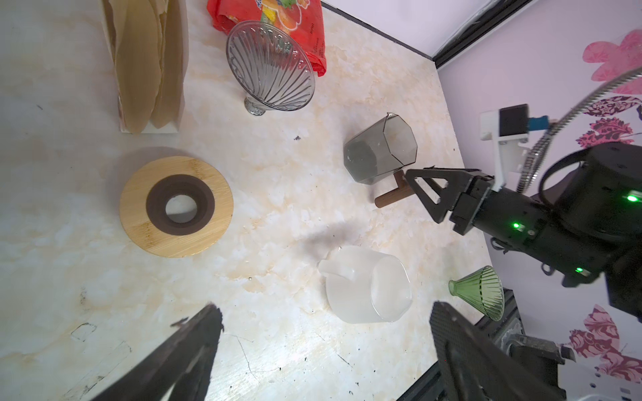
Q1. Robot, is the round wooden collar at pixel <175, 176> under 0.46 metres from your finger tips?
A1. Yes.

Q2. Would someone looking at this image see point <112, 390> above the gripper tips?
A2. No.

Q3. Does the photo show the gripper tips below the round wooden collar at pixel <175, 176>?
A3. Yes.

